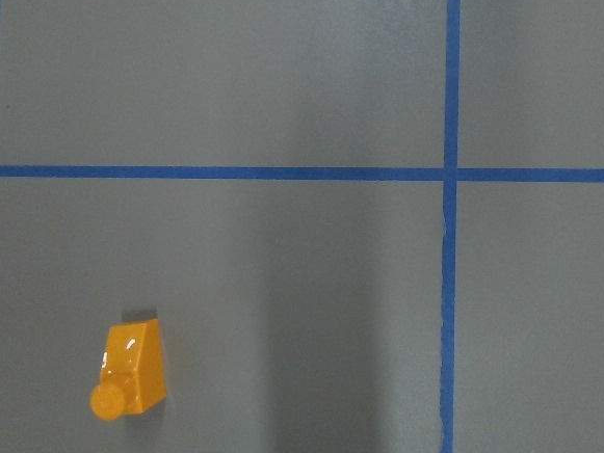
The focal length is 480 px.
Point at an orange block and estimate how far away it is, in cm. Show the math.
Position in the image: (132, 385)
Opposite edges: (120, 325), (130, 413)
Apparent size = √((130 − 120)² + (413 − 325)²) = 89 px
Real size ≈ 6.6 cm
Distance from the camera = focal length × real size ÷ apparent size = 480 × 6.6 ÷ 89 = 35.6 cm
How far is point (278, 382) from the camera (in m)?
0.376
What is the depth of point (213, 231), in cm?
38.8
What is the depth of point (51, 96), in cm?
41.4
